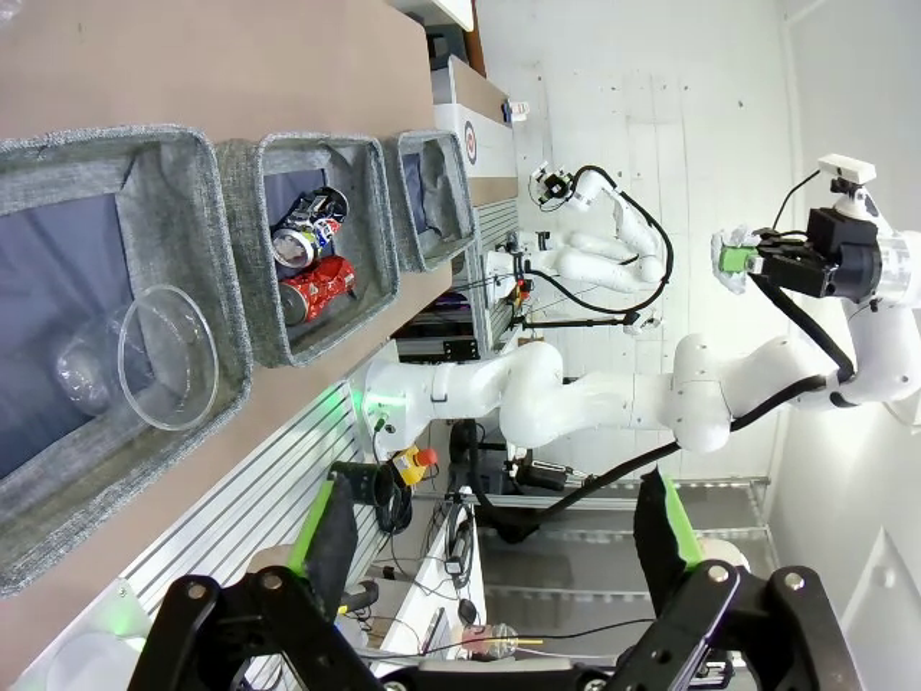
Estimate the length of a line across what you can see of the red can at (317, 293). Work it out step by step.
Actual span ≈ 4.5 cm
Endpoints: (306, 272), (325, 306)
Apparent span = √((325 - 306)² + (306 - 272)²) = 39 px
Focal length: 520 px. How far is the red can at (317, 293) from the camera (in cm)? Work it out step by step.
Distance = focal length · actual span / apparent span = 520 · 4.5 / 39 = 60.0 cm
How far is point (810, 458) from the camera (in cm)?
300.4
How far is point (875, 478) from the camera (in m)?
2.114
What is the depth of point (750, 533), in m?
3.549
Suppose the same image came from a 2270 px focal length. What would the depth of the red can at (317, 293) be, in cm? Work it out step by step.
Distance = focal length · actual span / apparent span = 2270 · 4.5 / 39 = 261.9 cm
